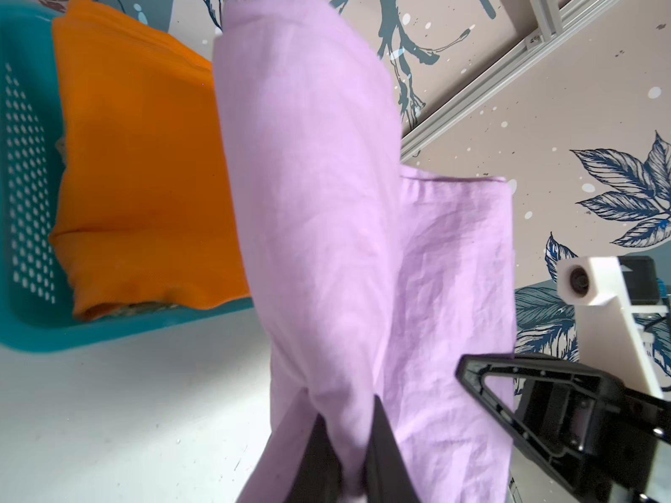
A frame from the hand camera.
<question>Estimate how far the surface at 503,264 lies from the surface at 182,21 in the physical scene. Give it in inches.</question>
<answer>19.5</answer>
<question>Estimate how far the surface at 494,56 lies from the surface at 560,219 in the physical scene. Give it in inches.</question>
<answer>14.7</answer>
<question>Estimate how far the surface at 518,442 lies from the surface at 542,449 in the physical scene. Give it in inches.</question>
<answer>0.5</answer>
